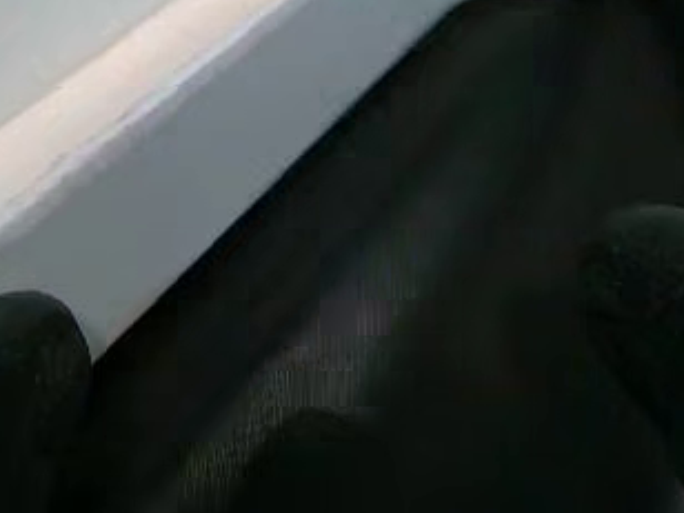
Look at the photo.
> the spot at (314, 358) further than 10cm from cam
Yep.
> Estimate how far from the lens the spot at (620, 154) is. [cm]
16.8cm.
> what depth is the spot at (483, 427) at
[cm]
12.4cm.
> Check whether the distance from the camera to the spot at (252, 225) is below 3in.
Nope.
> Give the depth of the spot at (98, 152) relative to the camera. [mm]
100mm.
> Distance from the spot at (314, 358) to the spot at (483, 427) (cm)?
2.5cm.
